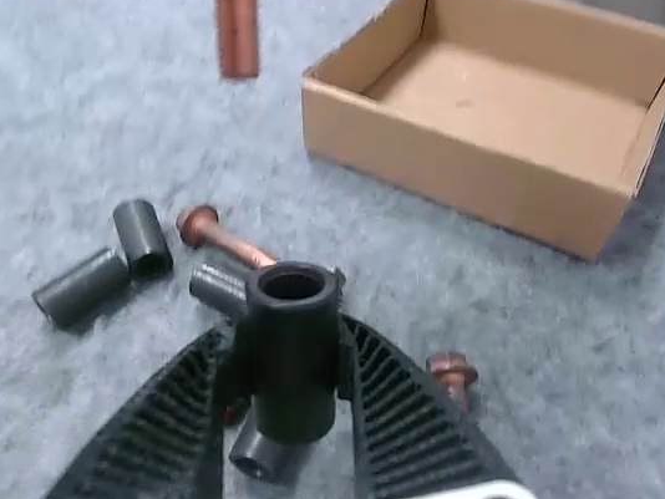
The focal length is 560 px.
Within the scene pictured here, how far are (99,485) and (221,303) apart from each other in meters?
0.137

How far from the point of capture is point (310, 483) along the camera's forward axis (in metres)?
0.184

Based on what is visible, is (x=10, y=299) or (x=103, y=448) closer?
(x=103, y=448)

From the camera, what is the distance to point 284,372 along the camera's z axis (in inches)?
4.69

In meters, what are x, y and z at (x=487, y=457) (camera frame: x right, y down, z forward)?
(0.024, 0.033, 0.089)

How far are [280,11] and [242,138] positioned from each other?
143 millimetres

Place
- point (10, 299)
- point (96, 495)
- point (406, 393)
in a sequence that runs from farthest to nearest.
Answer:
point (10, 299)
point (406, 393)
point (96, 495)

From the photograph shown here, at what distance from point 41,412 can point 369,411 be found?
14.9 cm

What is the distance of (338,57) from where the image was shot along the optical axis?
28.7 cm

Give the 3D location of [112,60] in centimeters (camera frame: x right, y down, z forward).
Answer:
(-13.5, -11.7, 35.1)

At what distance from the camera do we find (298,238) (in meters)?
0.256

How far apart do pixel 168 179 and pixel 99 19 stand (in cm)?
17.8

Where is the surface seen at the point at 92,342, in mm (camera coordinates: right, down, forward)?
(-93, 36, 218)

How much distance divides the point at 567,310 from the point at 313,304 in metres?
0.156

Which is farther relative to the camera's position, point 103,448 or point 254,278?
point 254,278

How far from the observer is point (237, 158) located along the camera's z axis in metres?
0.292

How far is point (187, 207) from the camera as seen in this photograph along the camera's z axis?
0.267 meters

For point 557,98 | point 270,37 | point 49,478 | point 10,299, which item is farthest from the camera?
point 270,37

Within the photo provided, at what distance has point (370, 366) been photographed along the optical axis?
11.5cm

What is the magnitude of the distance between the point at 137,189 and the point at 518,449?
0.203 meters

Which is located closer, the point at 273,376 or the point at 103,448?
the point at 103,448

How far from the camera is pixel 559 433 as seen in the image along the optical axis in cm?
19.7

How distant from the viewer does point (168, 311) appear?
22.8 centimetres
